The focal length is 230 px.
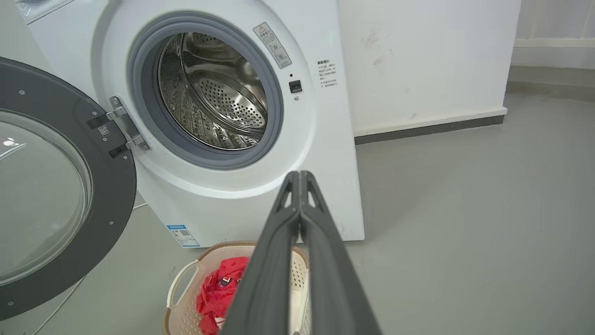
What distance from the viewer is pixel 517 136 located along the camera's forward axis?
884mm

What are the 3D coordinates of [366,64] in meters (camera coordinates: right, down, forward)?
(0.294, -0.408, 0.926)

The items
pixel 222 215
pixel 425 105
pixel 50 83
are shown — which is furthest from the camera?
pixel 425 105

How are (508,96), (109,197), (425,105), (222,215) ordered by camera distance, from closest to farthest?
(109,197), (222,215), (425,105), (508,96)

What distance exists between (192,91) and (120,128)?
0.366 meters

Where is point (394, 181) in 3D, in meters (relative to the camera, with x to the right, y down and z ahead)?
(0.376, 0.060, 0.861)

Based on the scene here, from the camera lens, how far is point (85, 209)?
1.546ft

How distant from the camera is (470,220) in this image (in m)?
0.649

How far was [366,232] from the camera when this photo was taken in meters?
0.707

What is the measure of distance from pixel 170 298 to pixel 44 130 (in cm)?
41.2

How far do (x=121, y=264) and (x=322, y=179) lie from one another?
0.864m

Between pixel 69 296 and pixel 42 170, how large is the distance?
676 millimetres

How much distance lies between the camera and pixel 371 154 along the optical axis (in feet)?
3.422

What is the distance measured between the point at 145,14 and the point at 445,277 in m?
0.850

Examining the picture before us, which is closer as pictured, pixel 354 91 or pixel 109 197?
pixel 109 197

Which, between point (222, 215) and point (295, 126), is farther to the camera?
point (222, 215)

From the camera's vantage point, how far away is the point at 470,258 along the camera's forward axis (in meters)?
0.565

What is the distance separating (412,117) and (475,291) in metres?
0.728

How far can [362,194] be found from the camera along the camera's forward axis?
84.7cm

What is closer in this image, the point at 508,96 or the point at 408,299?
the point at 408,299

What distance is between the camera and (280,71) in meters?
0.435

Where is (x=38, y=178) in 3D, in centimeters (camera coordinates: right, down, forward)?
(-47.6, 2.4, 40.9)

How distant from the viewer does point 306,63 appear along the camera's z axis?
0.409 meters
